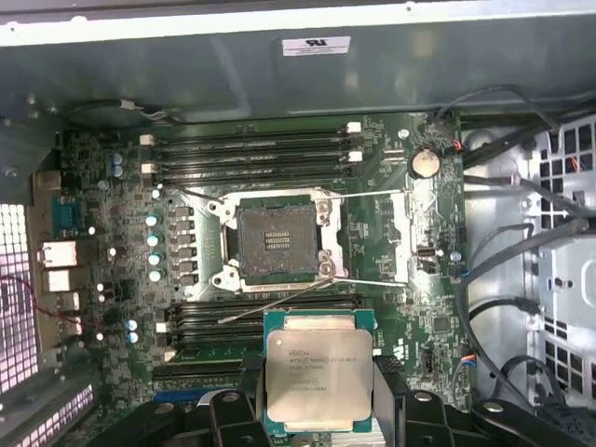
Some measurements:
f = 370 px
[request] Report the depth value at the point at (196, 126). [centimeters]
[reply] 27.8
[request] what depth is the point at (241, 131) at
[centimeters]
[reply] 27.8
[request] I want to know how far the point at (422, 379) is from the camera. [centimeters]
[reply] 28.6
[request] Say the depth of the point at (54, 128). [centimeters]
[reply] 23.4
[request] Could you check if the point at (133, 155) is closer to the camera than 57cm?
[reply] yes
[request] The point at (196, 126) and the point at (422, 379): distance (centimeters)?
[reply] 26.2
